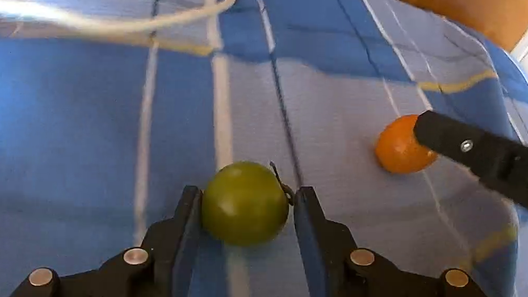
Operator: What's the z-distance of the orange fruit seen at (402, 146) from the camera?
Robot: Looks like 6.3 in.
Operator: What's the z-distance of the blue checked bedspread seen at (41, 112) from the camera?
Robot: Looks like 5.1 in.
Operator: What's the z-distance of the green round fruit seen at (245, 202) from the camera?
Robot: Looks like 4.0 in.
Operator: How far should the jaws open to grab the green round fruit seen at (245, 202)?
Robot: Close to 1.2 in.
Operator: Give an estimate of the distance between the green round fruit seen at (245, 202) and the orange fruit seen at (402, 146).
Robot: About 4.0 in.
